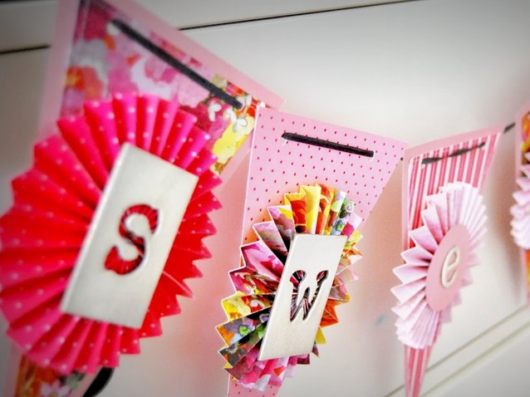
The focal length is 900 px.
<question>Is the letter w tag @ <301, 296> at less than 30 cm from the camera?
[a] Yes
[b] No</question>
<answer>b</answer>
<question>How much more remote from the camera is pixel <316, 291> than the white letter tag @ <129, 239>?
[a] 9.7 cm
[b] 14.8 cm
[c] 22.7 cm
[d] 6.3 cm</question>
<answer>a</answer>
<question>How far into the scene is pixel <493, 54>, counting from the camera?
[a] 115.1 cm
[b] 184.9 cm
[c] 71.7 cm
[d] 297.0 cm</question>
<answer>c</answer>
